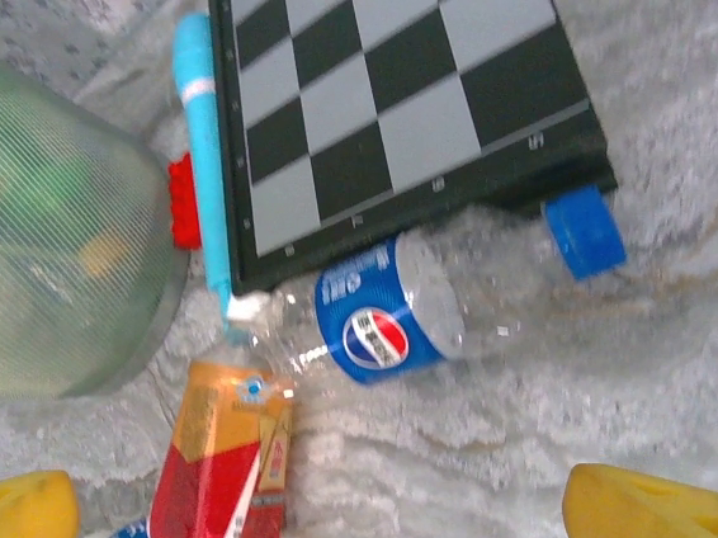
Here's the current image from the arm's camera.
(1) Getting the checkerboard at (x=391, y=114) to the red-labelled bottle means moving it which way on screen, right or left?
Solution: left
(2) The red-labelled bottle is the goal: which vertical direction on screen gets the checkerboard at (x=391, y=114) there?
Solution: down
(3) Will moving the gripper forward by 100 mm overshoot the checkerboard at (x=391, y=114) at the fingertips?
Solution: No.
